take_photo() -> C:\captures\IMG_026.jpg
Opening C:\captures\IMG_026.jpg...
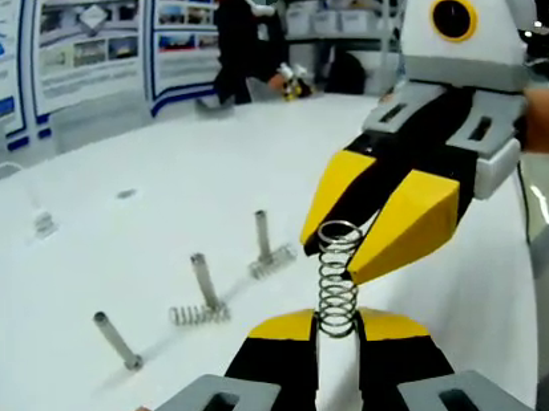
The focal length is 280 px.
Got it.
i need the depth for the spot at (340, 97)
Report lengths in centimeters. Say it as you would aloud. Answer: one hundred fifty-nine centimetres
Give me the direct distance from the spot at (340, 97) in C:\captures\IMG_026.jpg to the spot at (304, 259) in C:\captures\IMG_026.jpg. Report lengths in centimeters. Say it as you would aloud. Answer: one hundred fifty-two centimetres
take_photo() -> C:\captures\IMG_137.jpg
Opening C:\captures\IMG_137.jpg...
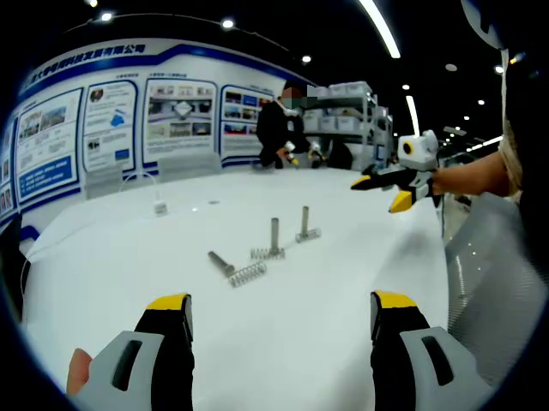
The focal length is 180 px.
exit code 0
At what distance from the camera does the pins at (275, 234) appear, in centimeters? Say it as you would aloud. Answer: twenty-seven centimetres
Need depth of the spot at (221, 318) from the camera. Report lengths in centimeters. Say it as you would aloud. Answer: sixteen centimetres
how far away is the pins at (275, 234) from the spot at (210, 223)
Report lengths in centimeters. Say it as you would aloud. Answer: eighteen centimetres
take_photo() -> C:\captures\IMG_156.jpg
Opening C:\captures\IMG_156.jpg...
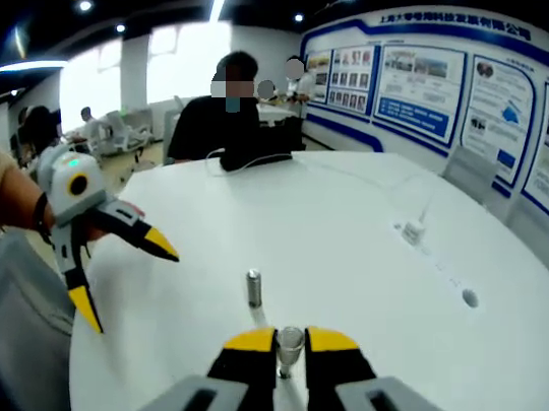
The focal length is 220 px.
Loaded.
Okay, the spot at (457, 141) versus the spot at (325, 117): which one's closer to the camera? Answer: the spot at (457, 141)
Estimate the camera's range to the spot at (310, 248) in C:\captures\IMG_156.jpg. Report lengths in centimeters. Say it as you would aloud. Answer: thirty-two centimetres
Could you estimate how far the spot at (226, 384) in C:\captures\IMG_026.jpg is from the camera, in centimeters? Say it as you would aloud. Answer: six centimetres
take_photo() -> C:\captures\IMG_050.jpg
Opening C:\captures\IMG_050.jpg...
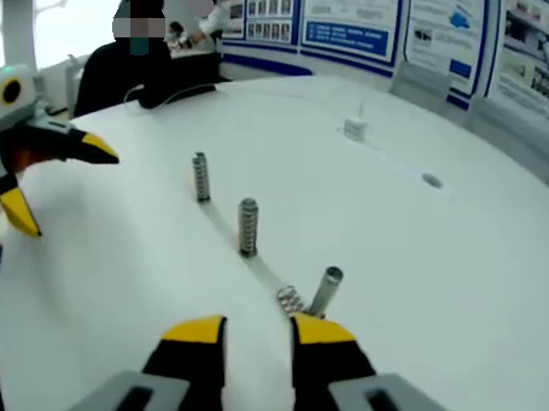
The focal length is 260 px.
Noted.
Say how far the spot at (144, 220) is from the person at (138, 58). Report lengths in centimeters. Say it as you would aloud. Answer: eighty-eight centimetres
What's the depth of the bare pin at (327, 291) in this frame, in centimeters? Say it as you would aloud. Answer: fifteen centimetres
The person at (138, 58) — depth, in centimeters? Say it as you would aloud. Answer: seventy-six centimetres
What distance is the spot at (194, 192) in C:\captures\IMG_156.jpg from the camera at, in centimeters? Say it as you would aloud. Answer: forty-seven centimetres
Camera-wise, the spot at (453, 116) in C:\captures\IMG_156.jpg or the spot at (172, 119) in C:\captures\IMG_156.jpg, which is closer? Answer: the spot at (172, 119) in C:\captures\IMG_156.jpg
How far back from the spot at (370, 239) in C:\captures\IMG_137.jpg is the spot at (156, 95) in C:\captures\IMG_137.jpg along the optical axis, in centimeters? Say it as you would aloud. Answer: one hundred seven centimetres
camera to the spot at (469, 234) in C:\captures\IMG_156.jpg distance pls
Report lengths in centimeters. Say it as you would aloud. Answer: thirty-seven centimetres
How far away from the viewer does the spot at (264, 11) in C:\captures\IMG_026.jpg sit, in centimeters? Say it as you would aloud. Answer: one hundred thirty-eight centimetres
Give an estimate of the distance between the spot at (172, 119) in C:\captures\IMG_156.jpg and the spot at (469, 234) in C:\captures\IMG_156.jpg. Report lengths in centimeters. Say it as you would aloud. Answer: one hundred forty-nine centimetres
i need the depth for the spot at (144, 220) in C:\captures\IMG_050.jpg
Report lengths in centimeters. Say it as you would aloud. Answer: twenty-four centimetres
